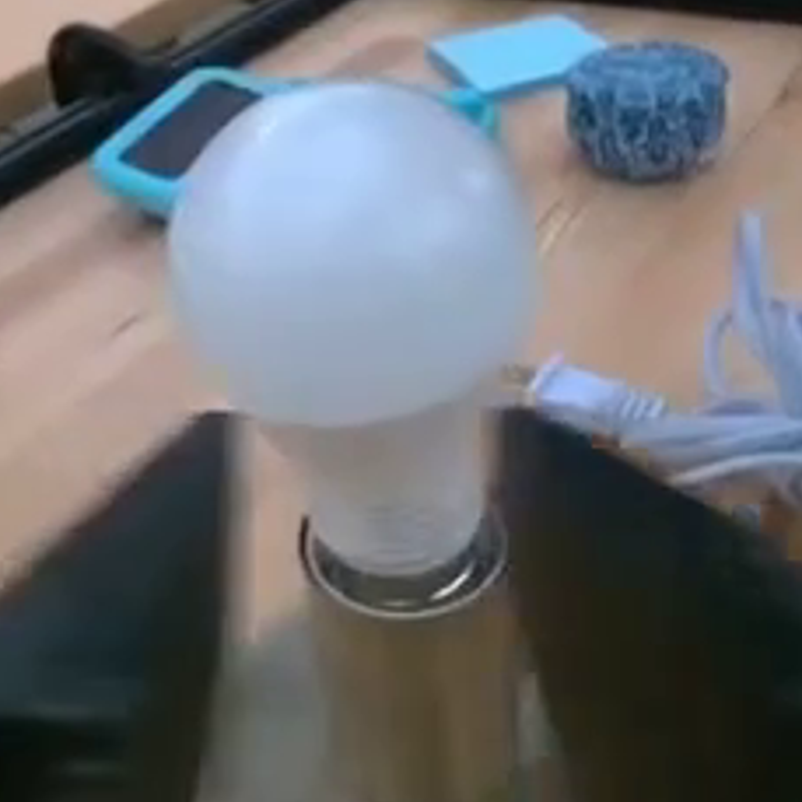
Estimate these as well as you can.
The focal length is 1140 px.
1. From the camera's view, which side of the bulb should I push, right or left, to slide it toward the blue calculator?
right
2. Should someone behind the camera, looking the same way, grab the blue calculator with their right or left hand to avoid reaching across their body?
left
